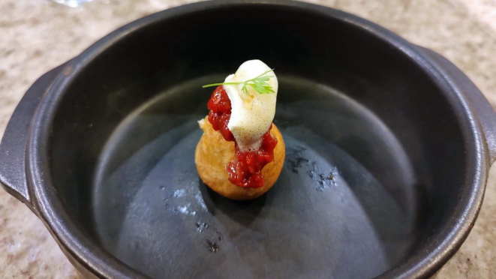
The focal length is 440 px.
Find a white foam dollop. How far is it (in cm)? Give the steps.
Pixel: (251, 106)
Edge pixels: (249, 149), (252, 60)
Span in the image = √((252 - 249)² + (149 - 60)²) = 89 px
True span ≈ 3.7 cm
Distance = focal length · true span / span in the image = 440 · 3.7 / 89 = 18.3 cm
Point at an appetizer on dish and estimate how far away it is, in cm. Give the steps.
Pixel: (241, 135)
Edge pixels: (234, 198), (251, 60)
Span in the image = √((251 - 234)² + (198 - 60)²) = 139 px
True span ≈ 6.2 cm
Distance = focal length · true span / span in the image = 440 · 6.2 / 139 = 19.6 cm
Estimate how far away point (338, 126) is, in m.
0.263
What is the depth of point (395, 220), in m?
0.221
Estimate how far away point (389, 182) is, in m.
0.236
